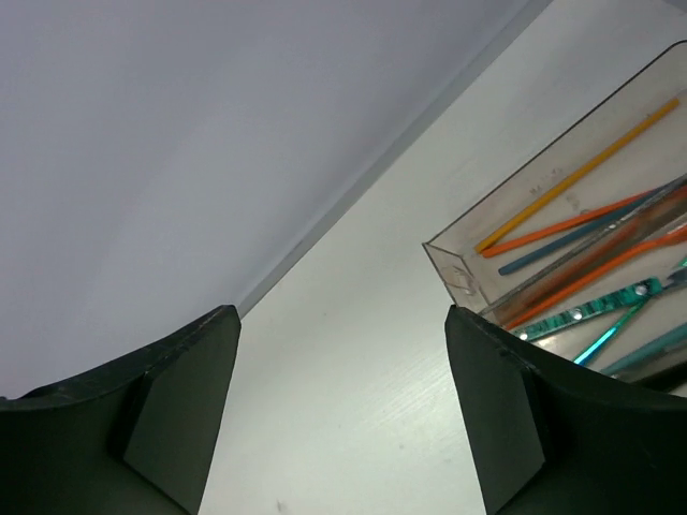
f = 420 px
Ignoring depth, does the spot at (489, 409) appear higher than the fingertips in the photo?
No.
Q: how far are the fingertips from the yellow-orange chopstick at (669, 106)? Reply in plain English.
Something like 326 mm.
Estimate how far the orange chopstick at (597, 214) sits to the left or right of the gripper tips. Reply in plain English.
Close to 205 mm right.
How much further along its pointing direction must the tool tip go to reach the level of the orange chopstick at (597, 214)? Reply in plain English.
165 mm.
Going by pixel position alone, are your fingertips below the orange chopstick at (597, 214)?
Yes.
